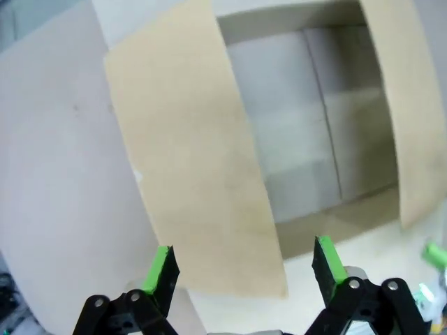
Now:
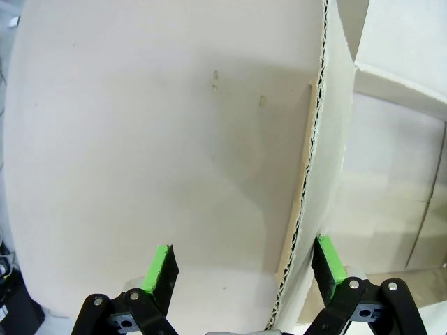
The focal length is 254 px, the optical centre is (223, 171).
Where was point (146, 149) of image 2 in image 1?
[58, 179]
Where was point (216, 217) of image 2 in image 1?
[120, 210]
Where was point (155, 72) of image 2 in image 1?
[44, 124]
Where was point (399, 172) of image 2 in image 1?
[266, 105]
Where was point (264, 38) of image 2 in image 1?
[97, 62]
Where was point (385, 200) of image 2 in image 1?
[263, 138]
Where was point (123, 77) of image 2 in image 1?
[30, 136]
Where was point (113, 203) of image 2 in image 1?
[56, 226]
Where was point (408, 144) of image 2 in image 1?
[261, 75]
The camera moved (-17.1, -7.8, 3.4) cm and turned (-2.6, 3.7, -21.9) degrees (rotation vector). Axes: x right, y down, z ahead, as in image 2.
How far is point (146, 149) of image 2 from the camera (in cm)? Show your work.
Same point in image 1: (58, 179)
Lens distortion: too large to triangulate
Estimated depth ≈ 28.4 cm
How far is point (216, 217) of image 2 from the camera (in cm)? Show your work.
Same point in image 1: (120, 210)
Lens distortion: too large to triangulate
Estimated depth ≈ 30.1 cm
